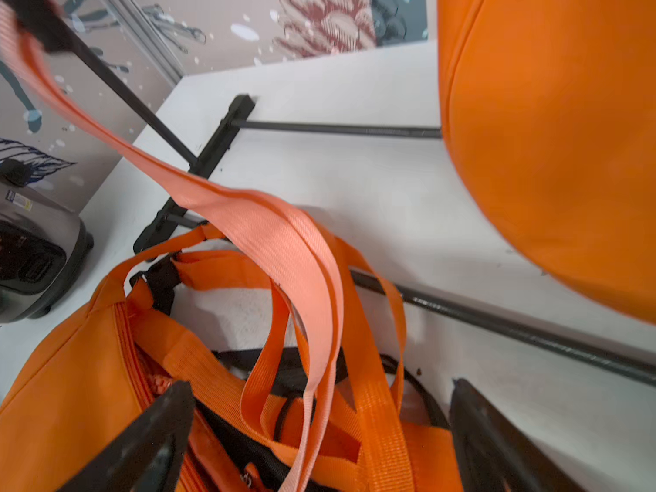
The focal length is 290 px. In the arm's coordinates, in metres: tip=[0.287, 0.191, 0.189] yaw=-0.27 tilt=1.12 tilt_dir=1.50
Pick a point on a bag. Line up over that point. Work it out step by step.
Bag: pixel (590, 64)
Spot straight below the gripper: (389, 423)
Error right in the image ≈ 0.119 m
Error up in the image ≈ 0.108 m
Image right, in the arm's axes = (cos(yaw), sin(yaw)) = (cos(-0.27), sin(-0.27)) = (0.964, -0.267)
Image up, in the arm's axes = (-sin(yaw), cos(yaw)) = (0.267, 0.964)
Move = error right · image right + error up · image up = 0.119 · (0.964, -0.267) + 0.108 · (0.267, 0.964) = (0.144, 0.072) m
Target = tip + move = (0.287, 0.191) + (0.144, 0.072) = (0.431, 0.263) m
Distance to move = √(0.144² + 0.072²) = 0.161 m
Lined up to begin with (within 0.02 m)? 0.161 ≥ 0.02, so no
